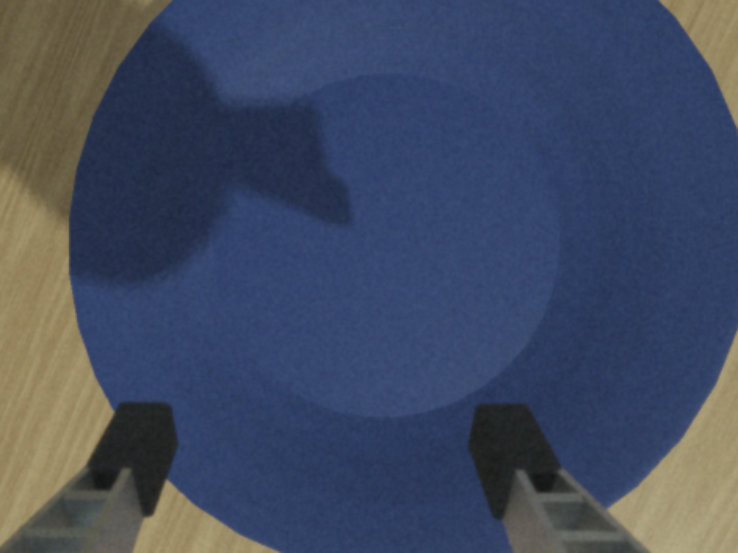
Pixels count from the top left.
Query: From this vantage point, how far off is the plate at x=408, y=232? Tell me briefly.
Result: Roughly 7.4 inches.
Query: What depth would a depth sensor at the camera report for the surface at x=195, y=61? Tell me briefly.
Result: Its depth is about 7.2 inches.
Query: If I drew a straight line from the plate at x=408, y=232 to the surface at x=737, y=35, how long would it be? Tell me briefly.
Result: Just about 5.1 inches.
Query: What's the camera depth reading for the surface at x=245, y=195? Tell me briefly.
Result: The camera is 7.5 inches from the surface at x=245, y=195.
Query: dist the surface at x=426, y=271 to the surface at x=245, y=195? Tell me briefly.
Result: Looks like 3.0 inches.
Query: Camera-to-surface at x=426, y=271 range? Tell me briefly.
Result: About 7.3 inches.
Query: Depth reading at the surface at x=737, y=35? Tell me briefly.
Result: Around 7.5 inches.
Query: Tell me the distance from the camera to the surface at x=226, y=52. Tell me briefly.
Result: Looks like 7.3 inches.
